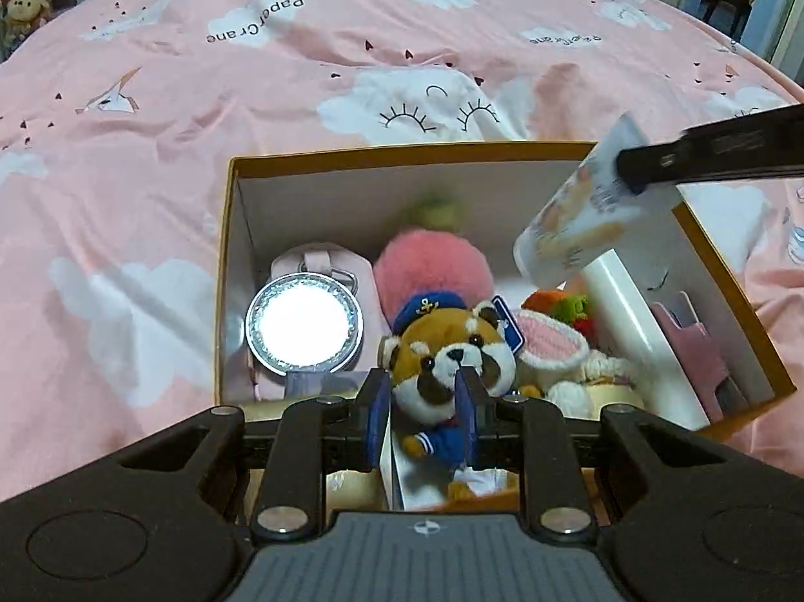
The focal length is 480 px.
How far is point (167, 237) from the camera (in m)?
0.307
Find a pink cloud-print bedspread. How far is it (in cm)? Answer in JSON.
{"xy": [66, 188], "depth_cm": 33.3}
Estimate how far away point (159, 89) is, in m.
0.497
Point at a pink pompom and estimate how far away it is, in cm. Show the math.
Position in the image: (417, 261)
Edge pixels: (375, 280), (486, 260)
Apparent span = √((486 − 375)² + (280 − 260)²) = 113 px
True span ≈ 7.6 cm
Depth = focal length × true span ÷ apparent span = 480 × 7.6 ÷ 113 = 32.3 cm
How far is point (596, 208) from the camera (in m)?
0.213
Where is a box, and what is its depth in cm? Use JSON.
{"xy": [345, 196], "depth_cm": 31.4}
